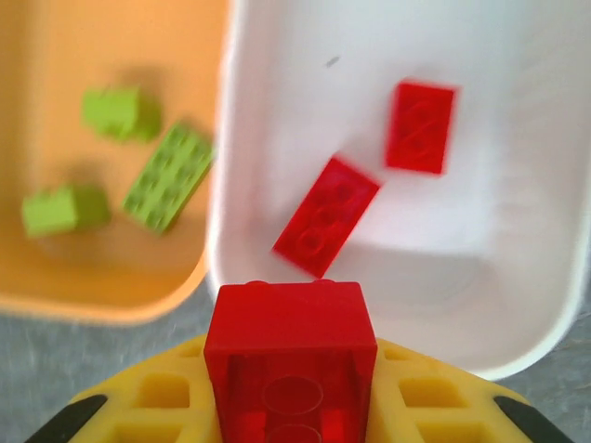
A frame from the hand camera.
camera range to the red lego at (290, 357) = 6.7 centimetres
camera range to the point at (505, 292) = 18.9 centimetres
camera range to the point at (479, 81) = 20.9 centimetres
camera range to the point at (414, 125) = 19.2 centimetres
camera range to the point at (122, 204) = 22.2 centimetres
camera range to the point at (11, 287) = 18.6 centimetres
